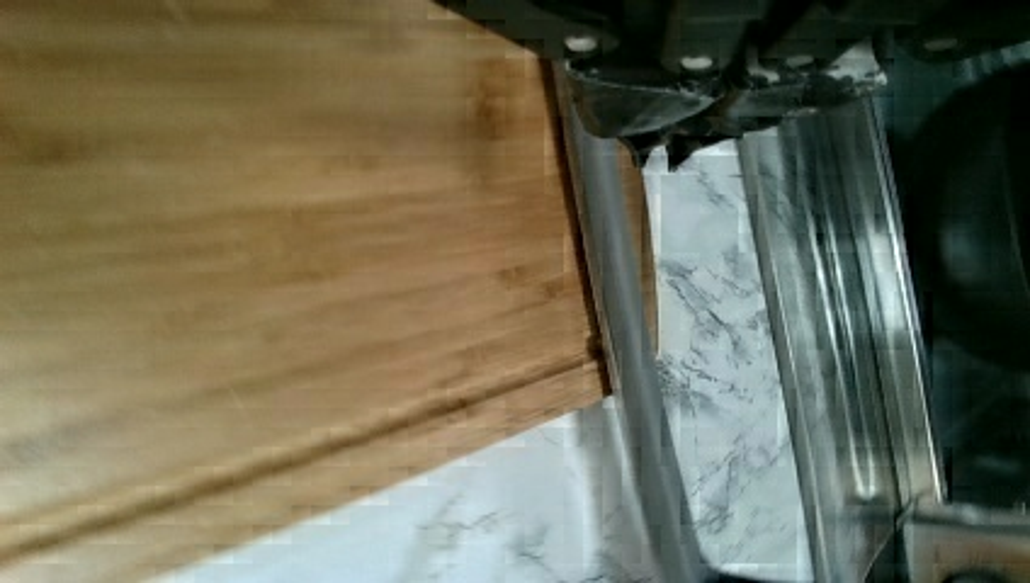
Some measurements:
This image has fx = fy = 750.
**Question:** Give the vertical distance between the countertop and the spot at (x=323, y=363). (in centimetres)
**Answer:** 1.7 cm

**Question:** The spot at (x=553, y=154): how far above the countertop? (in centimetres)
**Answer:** 1.9 cm

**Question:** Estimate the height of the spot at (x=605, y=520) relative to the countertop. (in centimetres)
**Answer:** 0.0 cm

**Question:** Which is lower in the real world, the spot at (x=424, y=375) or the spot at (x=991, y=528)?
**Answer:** the spot at (x=424, y=375)

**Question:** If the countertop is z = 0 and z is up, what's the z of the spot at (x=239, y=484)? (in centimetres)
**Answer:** 1.7 cm

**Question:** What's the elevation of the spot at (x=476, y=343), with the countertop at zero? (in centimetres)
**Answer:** 1.8 cm

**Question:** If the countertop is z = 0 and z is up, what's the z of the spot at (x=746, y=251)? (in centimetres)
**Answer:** 0.0 cm

